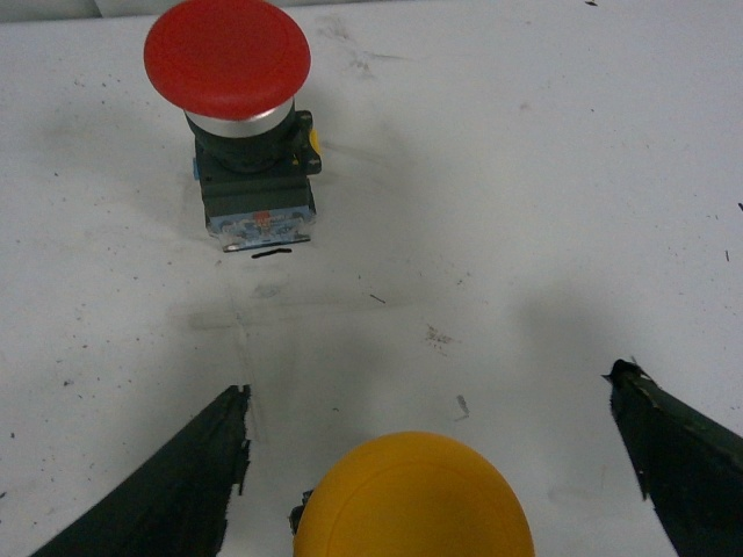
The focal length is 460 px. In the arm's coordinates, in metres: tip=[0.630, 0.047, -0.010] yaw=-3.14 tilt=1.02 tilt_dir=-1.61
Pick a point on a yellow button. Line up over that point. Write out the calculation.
Yellow button: at (412, 500)
Where the gripper would land: (382, 434)
Error right in the picture ≈ -0.002 m
Error up in the picture ≈ -0.023 m
Picture right, in the arm's axes = (cos(yaw), sin(yaw)) = (cos(-3.14), sin(-3.14)) = (-1.000, -0.002)
Picture up, in the arm's axes = (-sin(yaw), cos(yaw)) = (0.002, -1.000)
Move = error right * picture right + error up * picture up = -0.002 * (-1.000, -0.002) + (-0.023) * (0.002, -1.000) = (0.002, 0.023) m
Goal = tip + move = (0.630, 0.047) + (0.002, 0.023) = (0.632, 0.070) m
Distance to move = sqrt(0.002^2 + 0.023^2) = 0.023 m
Already lined up (within 0.02 m)? 0.023 >= 0.02, so no
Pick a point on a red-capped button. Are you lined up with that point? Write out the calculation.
Red-capped button: at (229, 59)
Where the gripper would land: (382, 434)
Error right in the picture ≈ -0.045 m
Error up in the picture ≈ 0.071 m
Picture right, in the arm's axes = (cos(yaw), sin(yaw)) = (cos(-3.14), sin(-3.14)) = (-1.000, -0.002)
Picture up, in the arm's axes = (-sin(yaw), cos(yaw)) = (0.002, -1.000)
Move = error right * picture right + error up * picture up = -0.045 * (-1.000, -0.002) + 0.071 * (0.002, -1.000) = (0.045, -0.071) m
Goal = tip + move = (0.630, 0.047) + (0.045, -0.071) = (0.675, -0.024) m
Distance to move = sqrt(0.045^2 + (-0.071)^2) = 0.084 m
Lined up (within 0.02 m)? 0.084 >= 0.02, so no
